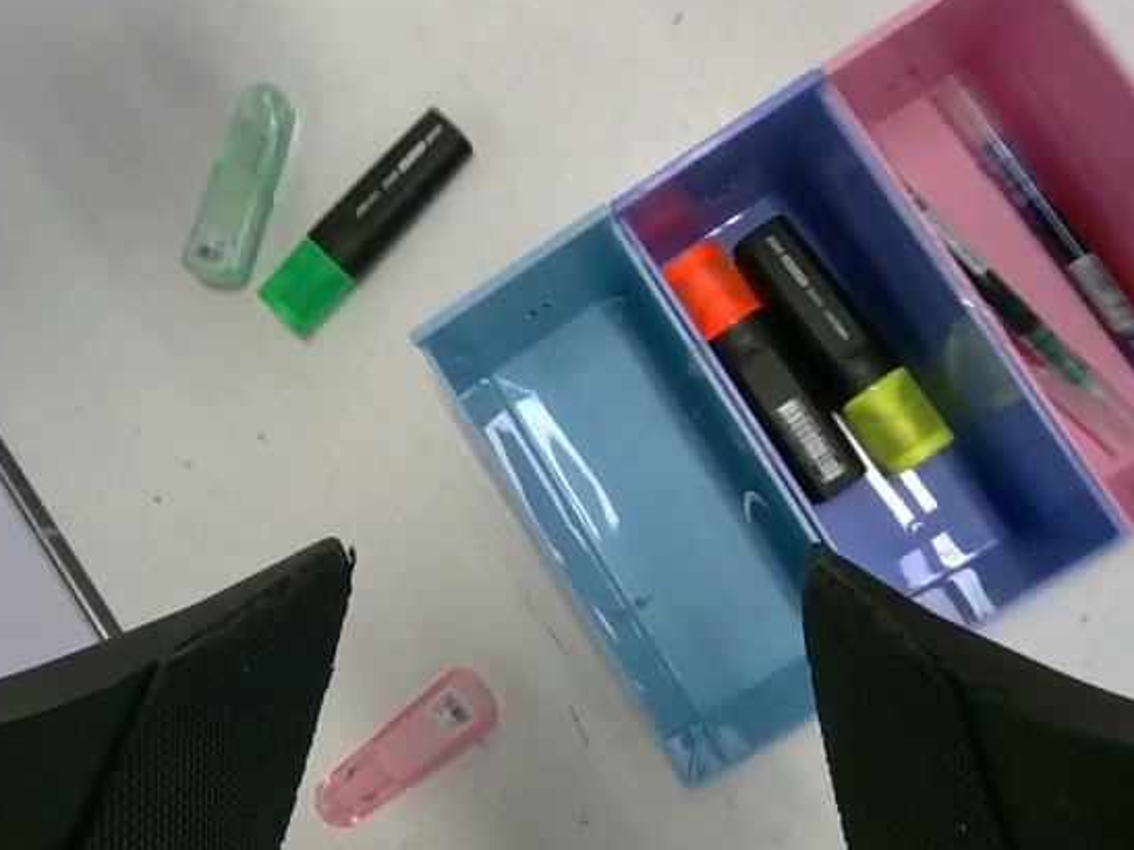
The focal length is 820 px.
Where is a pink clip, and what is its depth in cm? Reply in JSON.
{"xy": [407, 747], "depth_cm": 31.9}
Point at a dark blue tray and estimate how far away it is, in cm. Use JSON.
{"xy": [658, 218], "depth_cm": 27.1}
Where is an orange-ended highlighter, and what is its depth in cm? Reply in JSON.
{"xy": [772, 384], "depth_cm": 29.7}
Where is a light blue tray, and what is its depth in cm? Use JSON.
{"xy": [606, 498], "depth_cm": 31.9}
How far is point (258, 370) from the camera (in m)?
0.34
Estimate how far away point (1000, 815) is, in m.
0.07
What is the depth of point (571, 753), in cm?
32.2
